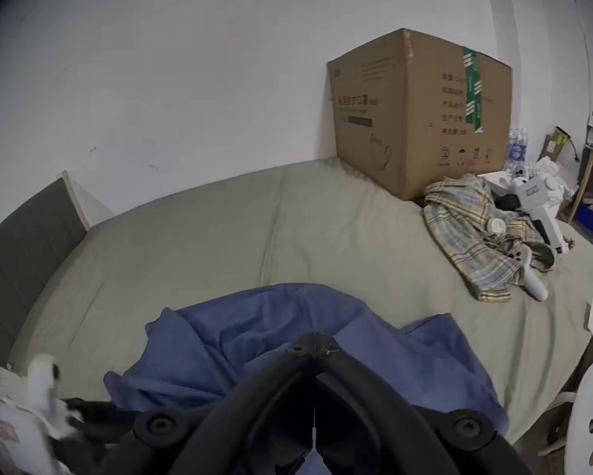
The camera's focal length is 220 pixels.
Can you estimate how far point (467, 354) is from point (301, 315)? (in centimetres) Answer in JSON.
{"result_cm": 23.3}
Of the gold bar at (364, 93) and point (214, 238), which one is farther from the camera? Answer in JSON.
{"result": null}
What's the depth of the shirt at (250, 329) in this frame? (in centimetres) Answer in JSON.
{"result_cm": 29.4}
